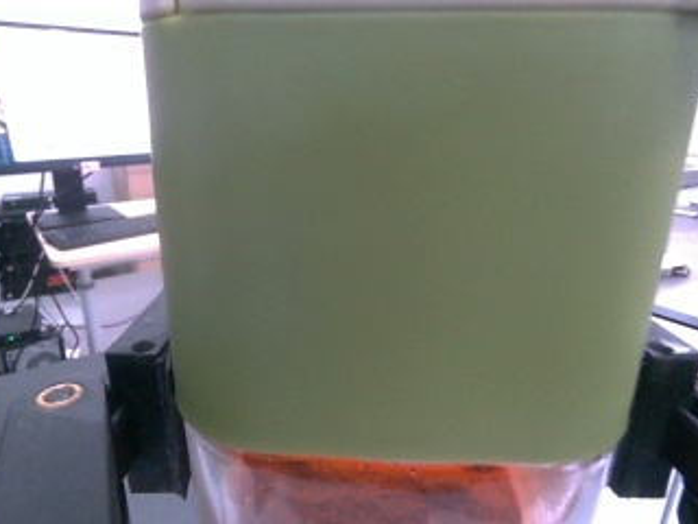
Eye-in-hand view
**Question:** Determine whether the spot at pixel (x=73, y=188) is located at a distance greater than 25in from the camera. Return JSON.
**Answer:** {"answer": true}

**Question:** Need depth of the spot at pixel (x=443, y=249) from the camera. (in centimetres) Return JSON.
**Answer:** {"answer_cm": 5.4}

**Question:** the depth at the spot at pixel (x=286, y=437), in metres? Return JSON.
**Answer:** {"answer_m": 0.062}

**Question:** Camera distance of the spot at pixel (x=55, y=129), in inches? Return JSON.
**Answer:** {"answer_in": 47.6}

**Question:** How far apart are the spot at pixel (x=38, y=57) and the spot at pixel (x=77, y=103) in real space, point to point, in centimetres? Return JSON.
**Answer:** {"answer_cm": 13.2}

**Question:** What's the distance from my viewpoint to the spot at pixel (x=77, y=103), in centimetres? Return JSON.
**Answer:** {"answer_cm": 122.5}

